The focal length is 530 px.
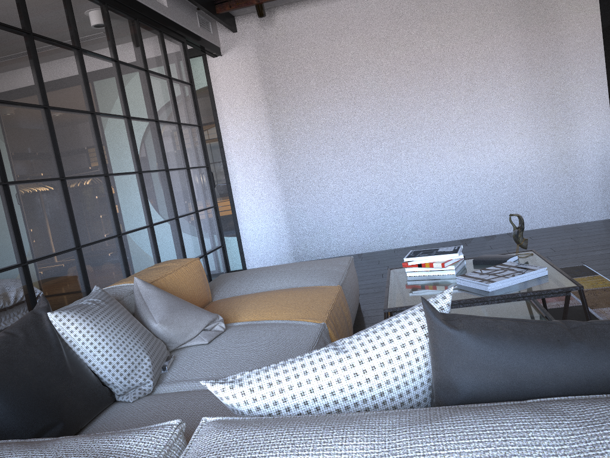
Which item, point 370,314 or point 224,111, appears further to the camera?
point 224,111

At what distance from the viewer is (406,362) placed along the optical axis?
917 millimetres

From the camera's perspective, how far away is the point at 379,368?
2.98ft

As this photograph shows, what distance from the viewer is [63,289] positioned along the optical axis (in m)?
2.68

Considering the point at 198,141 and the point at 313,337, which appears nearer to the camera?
the point at 313,337

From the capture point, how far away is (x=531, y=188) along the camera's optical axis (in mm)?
5394

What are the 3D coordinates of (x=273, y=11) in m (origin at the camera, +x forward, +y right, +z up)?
(5.58, -0.34, 2.34)

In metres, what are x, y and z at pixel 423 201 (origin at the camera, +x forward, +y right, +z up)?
(5.60, 1.25, 0.33)

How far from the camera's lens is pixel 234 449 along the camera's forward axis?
72 cm

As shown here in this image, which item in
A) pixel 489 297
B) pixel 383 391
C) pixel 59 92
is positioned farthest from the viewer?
pixel 59 92

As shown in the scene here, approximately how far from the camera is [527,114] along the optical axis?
17.4 feet

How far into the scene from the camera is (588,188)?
5.30m

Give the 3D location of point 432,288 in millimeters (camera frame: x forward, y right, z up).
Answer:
(2332, 564, -249)

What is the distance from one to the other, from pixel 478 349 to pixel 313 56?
5171 mm

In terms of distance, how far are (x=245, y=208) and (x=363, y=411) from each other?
16.9 ft

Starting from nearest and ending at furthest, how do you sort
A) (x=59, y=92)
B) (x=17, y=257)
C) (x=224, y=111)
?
1. (x=17, y=257)
2. (x=59, y=92)
3. (x=224, y=111)

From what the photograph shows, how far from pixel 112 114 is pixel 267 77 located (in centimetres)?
262

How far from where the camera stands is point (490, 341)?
2.71 feet

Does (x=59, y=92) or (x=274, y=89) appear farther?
(x=274, y=89)

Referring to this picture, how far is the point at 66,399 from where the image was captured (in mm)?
1478

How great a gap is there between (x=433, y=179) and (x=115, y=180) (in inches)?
134

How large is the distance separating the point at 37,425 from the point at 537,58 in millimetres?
5329

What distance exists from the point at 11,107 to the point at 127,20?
1575mm
